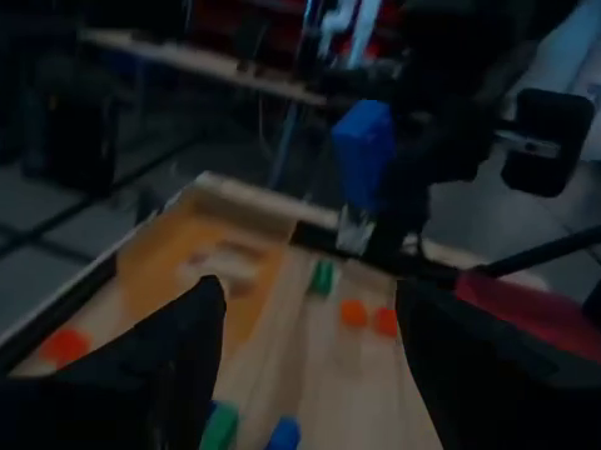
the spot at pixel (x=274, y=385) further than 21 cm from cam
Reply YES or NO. YES
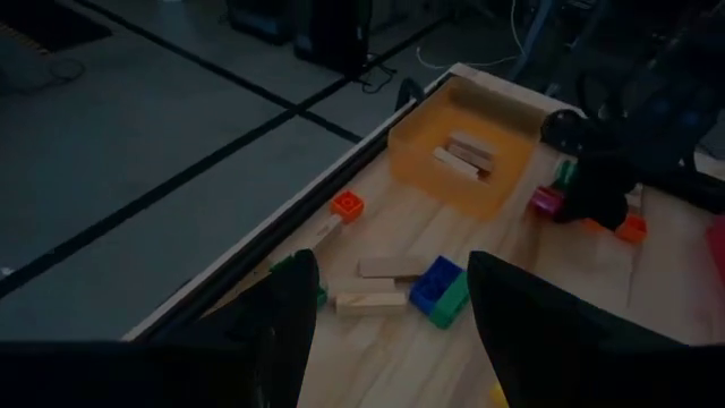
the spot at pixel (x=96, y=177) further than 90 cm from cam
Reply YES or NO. YES
